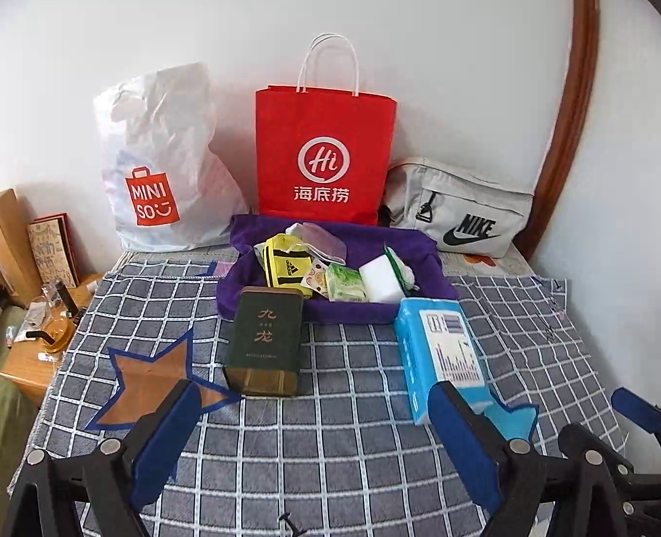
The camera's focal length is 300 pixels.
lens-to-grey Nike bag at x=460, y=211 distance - 21.7 inches
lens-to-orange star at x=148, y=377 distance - 12.0 inches
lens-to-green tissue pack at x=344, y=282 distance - 17.3 inches
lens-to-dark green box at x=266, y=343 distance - 12.0 inches
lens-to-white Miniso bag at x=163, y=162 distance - 14.5 inches
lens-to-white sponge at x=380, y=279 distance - 17.4 inches
